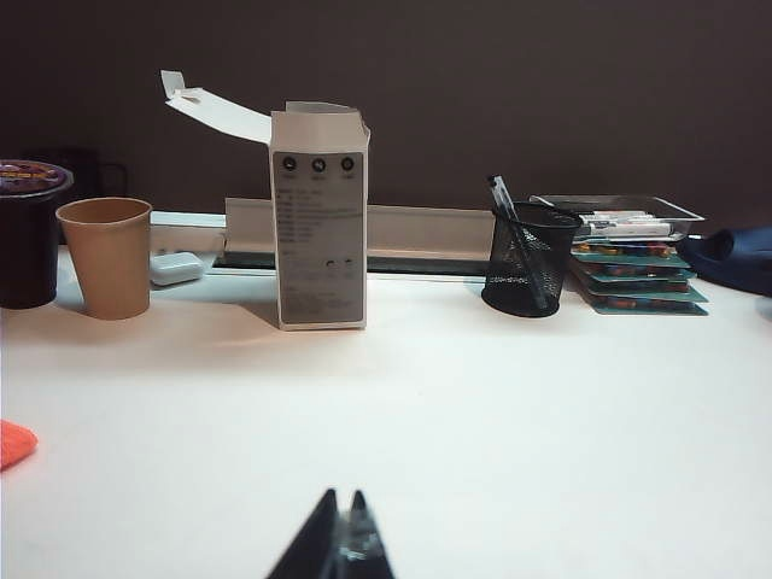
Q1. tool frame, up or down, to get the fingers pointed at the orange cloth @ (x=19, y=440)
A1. Down

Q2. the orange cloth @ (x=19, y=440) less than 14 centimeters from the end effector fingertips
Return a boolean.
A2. False

